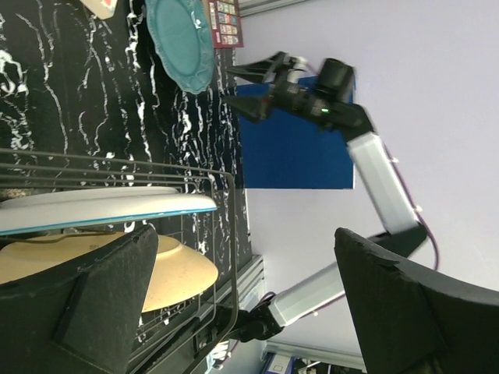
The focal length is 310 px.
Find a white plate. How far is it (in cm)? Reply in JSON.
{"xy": [113, 209], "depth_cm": 18.0}
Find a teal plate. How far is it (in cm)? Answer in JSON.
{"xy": [177, 22], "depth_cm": 54.8}
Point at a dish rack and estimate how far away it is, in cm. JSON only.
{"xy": [28, 171], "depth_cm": 31.1}
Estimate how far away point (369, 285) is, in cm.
10.6
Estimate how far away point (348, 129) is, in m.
0.55
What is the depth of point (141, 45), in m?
0.47
